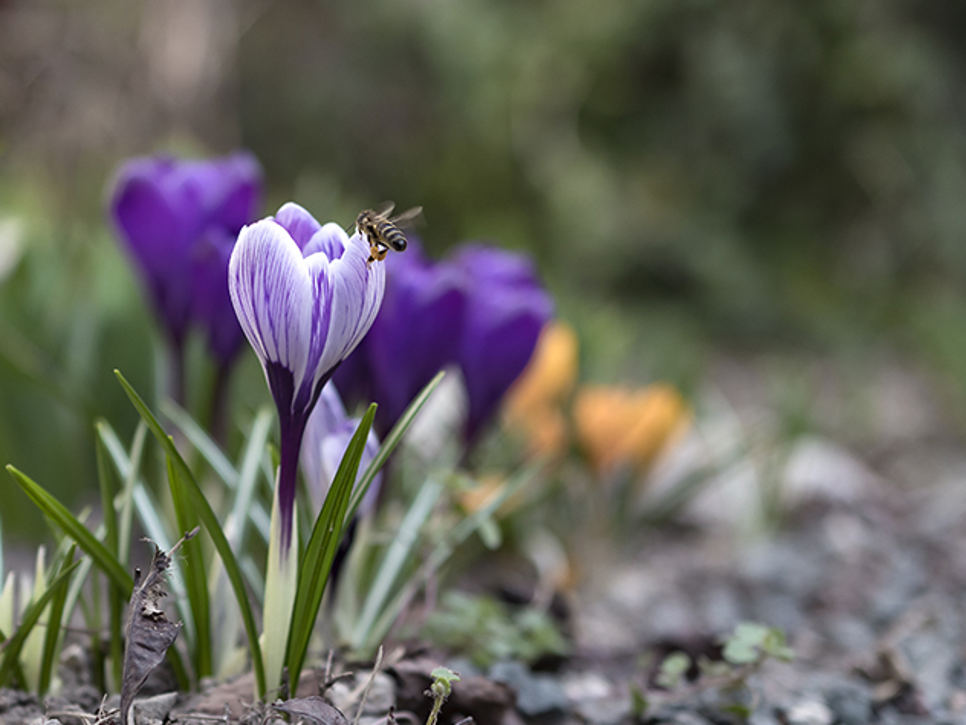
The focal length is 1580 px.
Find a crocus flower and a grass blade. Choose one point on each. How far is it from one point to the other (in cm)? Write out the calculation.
Crocus flower: at (297, 360), depth: about 37.8 cm
Grass blade: at (208, 526), depth: about 39.5 cm
Difference across the image: about 4.6 cm
Depth difference = 39.5 - 37.8 = 1.7 cm
Straight-line distance = sqrt(difference across the image^2 + depth difference^2) = sqrt(4.6^2 + 1.7^2) = 4.9 cm
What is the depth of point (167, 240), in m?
0.529
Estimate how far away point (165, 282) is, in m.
0.541
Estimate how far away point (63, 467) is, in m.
0.637
